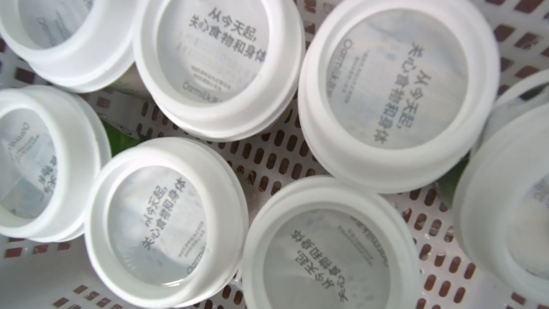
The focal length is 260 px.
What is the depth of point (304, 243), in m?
0.104
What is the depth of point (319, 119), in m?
0.097
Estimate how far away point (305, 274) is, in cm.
10.9
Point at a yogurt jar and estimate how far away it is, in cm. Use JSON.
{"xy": [33, 144], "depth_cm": 13.0}
